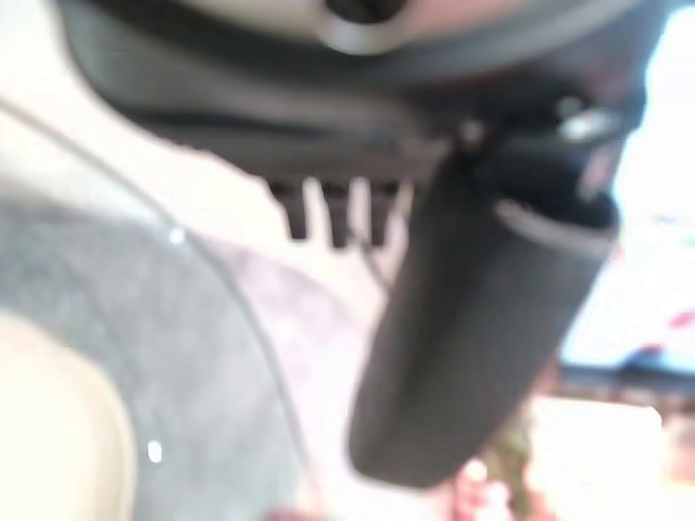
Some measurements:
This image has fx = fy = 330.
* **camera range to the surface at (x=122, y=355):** 15.5 centimetres.
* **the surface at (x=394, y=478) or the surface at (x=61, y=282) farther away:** The surface at (x=61, y=282).
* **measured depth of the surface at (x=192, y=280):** 19.6 centimetres.
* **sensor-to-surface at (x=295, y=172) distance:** 7.0 centimetres.
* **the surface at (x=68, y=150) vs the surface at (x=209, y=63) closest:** The surface at (x=209, y=63).
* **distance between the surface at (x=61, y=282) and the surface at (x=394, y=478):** 17.2 centimetres.
